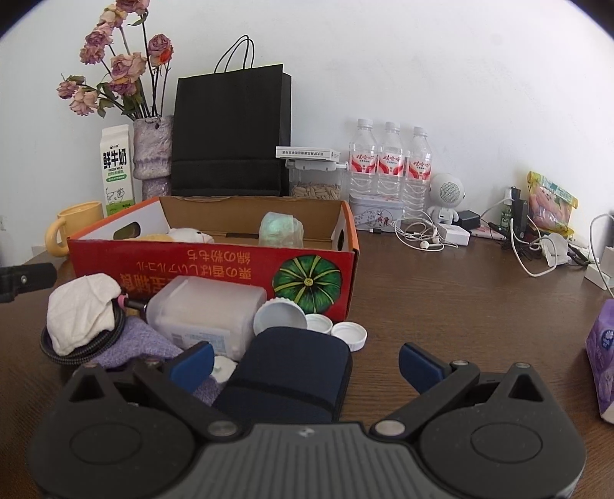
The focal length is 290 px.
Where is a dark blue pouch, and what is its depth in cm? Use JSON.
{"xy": [292, 372], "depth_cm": 16.4}
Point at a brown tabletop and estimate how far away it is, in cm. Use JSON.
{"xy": [441, 299], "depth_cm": 31.0}
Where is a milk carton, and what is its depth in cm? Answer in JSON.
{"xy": [117, 169], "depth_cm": 51.3}
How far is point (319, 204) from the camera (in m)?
0.44
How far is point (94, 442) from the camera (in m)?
0.04
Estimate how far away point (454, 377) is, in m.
0.08
